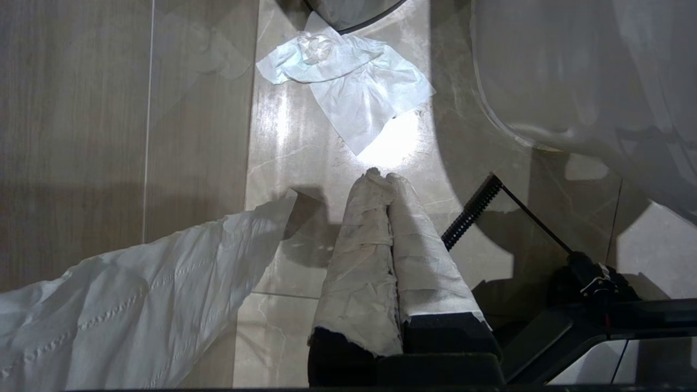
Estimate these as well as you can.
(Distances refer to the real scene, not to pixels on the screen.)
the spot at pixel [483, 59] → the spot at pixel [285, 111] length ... 32.0 cm
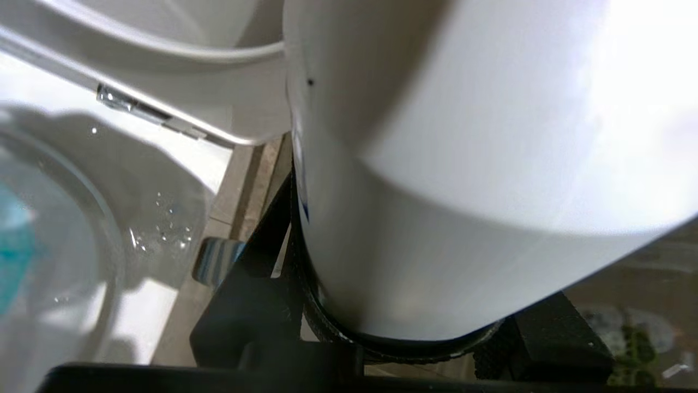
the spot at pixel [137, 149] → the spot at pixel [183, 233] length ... 10.3 cm
